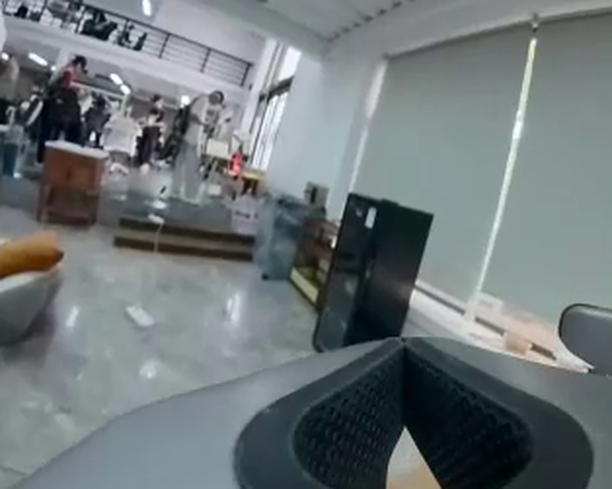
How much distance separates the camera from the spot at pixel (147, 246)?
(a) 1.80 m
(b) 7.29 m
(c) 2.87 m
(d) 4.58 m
c
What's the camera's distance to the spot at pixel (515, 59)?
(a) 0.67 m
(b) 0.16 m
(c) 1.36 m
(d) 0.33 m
c
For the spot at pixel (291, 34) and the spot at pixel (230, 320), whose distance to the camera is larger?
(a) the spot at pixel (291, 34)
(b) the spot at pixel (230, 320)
a
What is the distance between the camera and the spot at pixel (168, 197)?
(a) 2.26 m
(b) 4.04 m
b
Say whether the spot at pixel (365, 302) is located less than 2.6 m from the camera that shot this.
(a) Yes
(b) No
a
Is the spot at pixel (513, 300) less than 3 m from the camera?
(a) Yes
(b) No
a
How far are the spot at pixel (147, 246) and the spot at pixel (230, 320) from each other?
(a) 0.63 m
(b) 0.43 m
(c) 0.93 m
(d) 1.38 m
d
